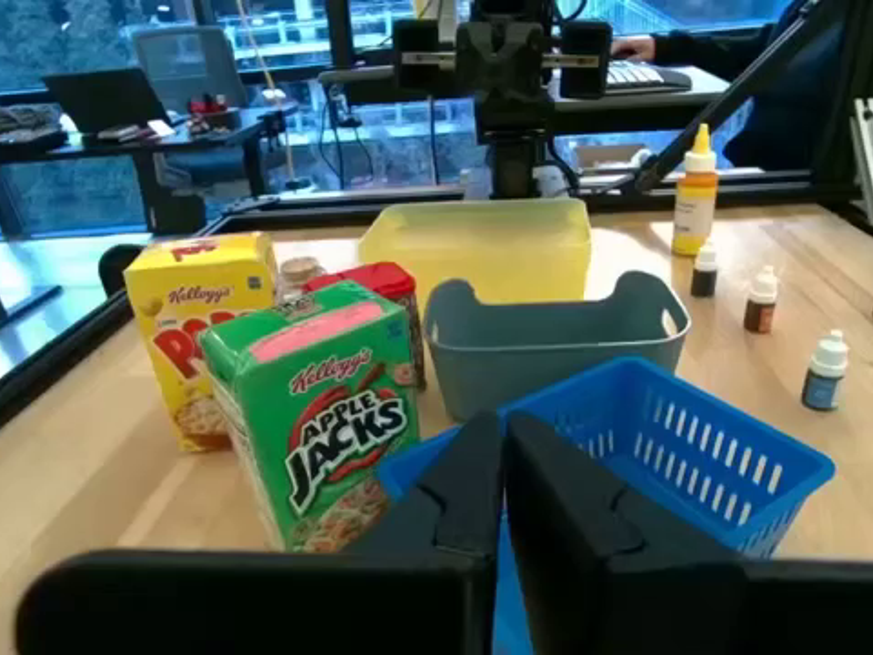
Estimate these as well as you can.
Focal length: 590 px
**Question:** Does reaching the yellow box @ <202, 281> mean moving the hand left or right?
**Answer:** left

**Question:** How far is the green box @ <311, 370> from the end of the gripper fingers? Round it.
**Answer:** 13 centimeters

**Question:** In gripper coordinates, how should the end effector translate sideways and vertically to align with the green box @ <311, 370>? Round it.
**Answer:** left 6 centimeters, down 3 centimeters

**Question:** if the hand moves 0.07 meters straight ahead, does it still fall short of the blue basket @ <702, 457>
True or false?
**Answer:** true

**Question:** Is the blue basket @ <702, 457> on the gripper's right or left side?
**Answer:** right

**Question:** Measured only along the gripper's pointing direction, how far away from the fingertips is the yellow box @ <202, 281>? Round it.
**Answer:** 20 centimeters

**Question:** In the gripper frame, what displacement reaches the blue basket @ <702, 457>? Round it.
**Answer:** right 11 centimeters, down 9 centimeters, forward 15 centimeters

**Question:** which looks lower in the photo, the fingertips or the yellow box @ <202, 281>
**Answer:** the fingertips

